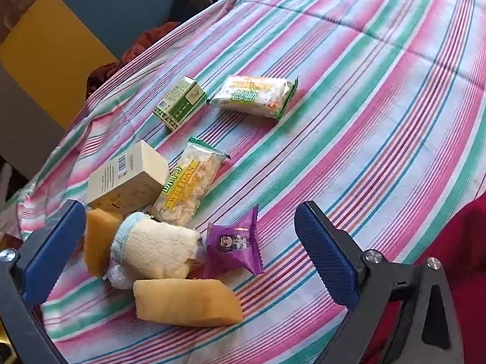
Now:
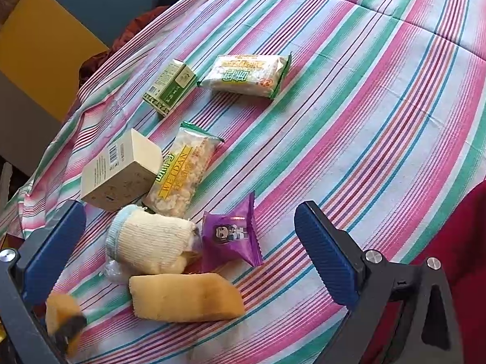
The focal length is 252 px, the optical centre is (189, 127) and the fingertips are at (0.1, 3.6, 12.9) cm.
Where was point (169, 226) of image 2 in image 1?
[175, 234]
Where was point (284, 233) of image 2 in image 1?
[283, 245]
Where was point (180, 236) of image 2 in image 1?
[185, 244]
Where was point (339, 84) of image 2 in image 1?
[341, 109]
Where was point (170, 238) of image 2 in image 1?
[176, 245]
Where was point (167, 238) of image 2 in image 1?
[173, 245]
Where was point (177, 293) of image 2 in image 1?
[180, 297]
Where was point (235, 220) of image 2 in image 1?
[238, 231]
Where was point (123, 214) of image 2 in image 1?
[131, 221]
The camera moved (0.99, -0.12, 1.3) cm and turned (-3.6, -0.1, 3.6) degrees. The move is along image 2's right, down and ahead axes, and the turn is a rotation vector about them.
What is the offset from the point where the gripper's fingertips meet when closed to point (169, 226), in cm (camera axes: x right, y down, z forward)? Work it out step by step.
Match in image 1: (175, 234)
Lens distortion: small
Without the rotation = (175, 234) rotated by (3.6, 0.1, -3.6) degrees = (182, 216)
Shift in x = 182 - 169 = 13 px
Pixels from centre = 182 - 189 = -7 px
Depth = (focal length * move right - pixels from centre * move ahead) / shift = (252 * 0.99 - (-7) * 1.3) / 13 = (249.48 - (-9.1)) / 13 = 258.58 / 13 = 19.9 cm
Right of the camera ~ -1.7 cm
Down from the camera ~ 8.2 cm
From the fingertips = (right, down, depth) - fingertips = (-1.7, 8.2, 19.9) - (0.1, 3.6, 12.9) = (-1.8, 4.6, 7.0) cm
Between the fingers? no
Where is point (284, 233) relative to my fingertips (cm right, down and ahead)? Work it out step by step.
Match in image 1: (283, 245)
Lens distortion: too large to triangulate
Depth ~ 16.6 cm
Right of the camera ~ 7.0 cm
Down from the camera ~ 7.9 cm
From the fingertips = (right, down, depth) - fingertips = (7.0, 7.9, 16.6) - (0.1, 3.6, 12.9) = (6.9, 4.3, 3.7) cm
Between the fingers? no
